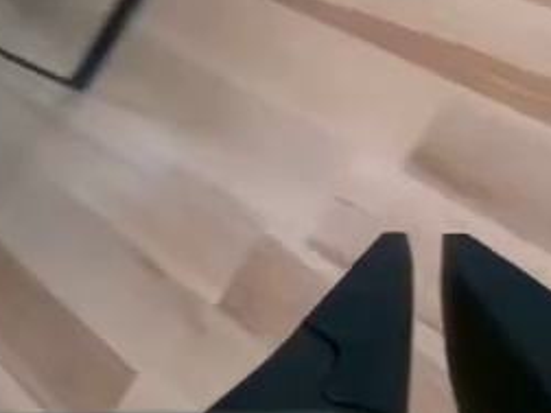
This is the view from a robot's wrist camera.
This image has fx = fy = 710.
[INFO] the spot at <127, 197> to the spot at <206, 313> straight line (centimetres): 8
[INFO] depth of the spot at <18, 73> (centimetres): 43
[INFO] the spot at <14, 311> vs the spot at <206, 313> closest: spot at <206, 313>
[INFO] d(the spot at <283, 116>, the spot at <18, 73>) (centimetres): 19
[INFO] distance from the spot at <14, 311> to the spot at <342, 145> (centimetres): 19
